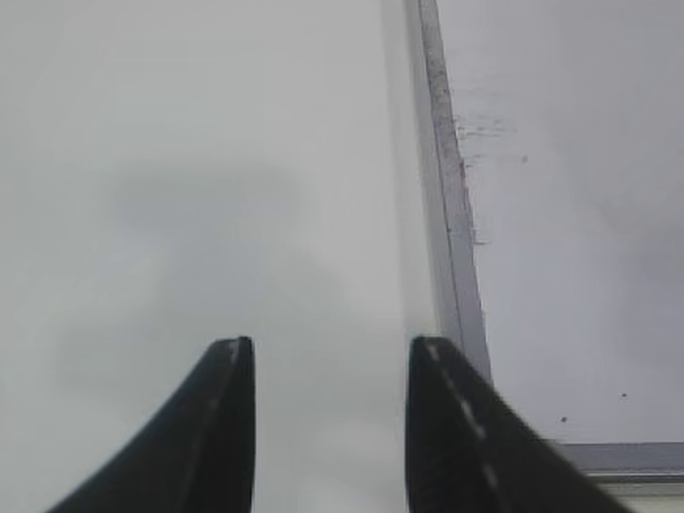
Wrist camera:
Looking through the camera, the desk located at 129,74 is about 445 mm away.
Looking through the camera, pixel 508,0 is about 456 mm away.
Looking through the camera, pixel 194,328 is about 354 mm away.
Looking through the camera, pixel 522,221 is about 371 mm away.
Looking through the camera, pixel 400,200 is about 389 mm away.
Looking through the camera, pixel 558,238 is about 365 mm away.
